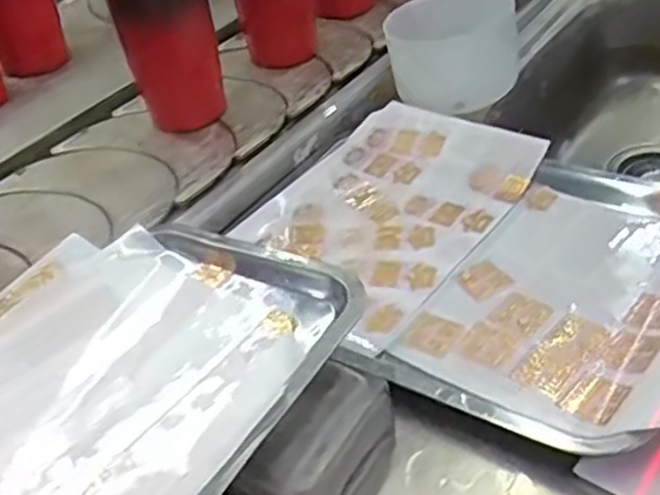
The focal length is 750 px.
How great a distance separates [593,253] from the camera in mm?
564

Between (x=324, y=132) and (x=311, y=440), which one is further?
(x=324, y=132)

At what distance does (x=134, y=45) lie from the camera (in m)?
0.679

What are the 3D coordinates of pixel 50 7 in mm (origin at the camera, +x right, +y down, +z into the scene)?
(-308, -264, 837)

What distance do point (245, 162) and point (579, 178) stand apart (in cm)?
28.8

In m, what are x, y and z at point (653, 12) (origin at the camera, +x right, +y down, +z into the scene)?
(0.443, -0.322, 1.014)

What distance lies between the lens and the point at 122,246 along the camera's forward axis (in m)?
0.545

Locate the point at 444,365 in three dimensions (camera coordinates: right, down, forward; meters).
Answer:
(0.075, 0.077, 0.488)

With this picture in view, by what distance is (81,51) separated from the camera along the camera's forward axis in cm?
89.0

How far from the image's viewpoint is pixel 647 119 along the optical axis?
0.889 m

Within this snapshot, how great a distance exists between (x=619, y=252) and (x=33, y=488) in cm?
42.2

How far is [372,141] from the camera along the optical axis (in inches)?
27.48

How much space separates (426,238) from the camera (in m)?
0.593

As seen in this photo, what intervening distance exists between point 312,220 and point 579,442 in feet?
0.964

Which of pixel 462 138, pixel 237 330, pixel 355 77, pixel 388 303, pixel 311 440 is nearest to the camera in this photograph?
pixel 311 440

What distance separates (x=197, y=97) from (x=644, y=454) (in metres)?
0.501

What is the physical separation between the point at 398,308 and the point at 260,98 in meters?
0.318

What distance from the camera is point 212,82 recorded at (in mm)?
721

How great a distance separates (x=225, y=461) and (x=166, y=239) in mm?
215

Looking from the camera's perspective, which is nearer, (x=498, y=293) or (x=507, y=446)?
(x=507, y=446)

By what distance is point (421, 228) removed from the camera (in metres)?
0.602

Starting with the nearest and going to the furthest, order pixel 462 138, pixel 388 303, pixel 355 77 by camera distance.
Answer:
pixel 388 303
pixel 462 138
pixel 355 77
